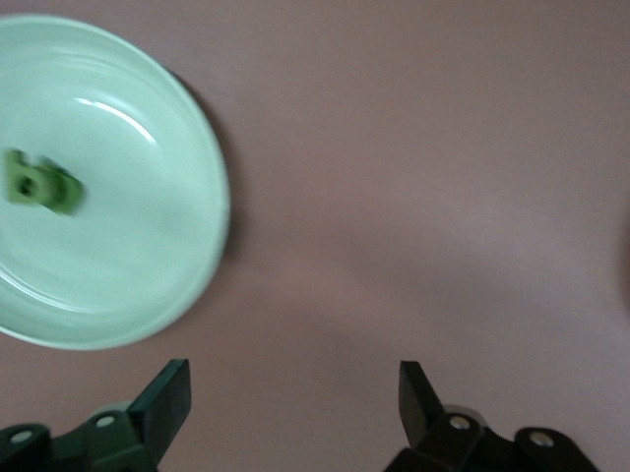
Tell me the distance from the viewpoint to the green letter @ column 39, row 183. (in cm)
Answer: Estimated at 23.1 centimetres.
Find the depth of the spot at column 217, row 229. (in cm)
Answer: Estimated at 23.7 centimetres.
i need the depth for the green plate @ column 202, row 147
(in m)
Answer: It's roughly 0.237 metres from the lens.
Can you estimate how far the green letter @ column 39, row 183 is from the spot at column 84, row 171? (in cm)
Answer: Approximately 2.7 centimetres.
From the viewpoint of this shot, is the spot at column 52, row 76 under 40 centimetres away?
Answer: Yes
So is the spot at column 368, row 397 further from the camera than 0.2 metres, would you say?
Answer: Yes
